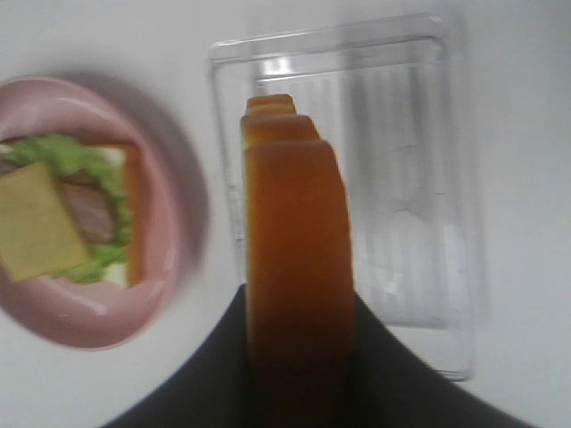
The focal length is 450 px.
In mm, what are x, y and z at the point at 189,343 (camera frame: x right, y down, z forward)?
(-75, 115, 353)

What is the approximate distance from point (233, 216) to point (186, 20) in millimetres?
139

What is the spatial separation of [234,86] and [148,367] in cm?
23.7

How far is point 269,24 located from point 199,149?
0.324ft

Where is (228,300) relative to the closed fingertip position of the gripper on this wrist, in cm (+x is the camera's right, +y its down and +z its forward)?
(-4.3, 4.7, 21.8)

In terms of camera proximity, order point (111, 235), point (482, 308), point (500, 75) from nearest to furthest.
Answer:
1. point (500, 75)
2. point (482, 308)
3. point (111, 235)

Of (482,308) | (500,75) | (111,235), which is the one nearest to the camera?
(500,75)

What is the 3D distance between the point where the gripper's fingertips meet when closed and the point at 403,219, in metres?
0.189

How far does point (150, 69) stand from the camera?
322mm

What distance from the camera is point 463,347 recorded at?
0.294m

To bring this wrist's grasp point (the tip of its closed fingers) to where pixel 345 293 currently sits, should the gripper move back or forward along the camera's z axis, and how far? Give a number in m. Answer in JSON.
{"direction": "back", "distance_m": 0.034}

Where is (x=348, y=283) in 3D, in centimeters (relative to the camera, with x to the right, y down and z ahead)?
(1.2, 1.7, 8.8)

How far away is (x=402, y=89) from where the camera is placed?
28.0 cm

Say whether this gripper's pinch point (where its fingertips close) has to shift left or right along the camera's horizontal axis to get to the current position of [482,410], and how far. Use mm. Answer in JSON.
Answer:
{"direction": "right", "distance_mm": 27}

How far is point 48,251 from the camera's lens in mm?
332

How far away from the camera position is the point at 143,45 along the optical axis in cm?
32.0

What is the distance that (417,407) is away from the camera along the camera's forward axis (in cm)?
6.4

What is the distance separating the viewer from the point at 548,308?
0.276 metres

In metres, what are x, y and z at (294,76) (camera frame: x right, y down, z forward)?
(0.006, -0.080, 0.296)

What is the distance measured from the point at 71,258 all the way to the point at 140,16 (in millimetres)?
181

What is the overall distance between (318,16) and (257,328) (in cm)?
24.8

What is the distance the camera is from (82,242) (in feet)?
1.064

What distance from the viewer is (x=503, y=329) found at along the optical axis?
0.285m

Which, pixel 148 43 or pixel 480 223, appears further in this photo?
pixel 148 43

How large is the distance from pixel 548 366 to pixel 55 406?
0.398 metres

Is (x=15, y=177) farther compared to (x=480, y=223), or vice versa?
(x=15, y=177)
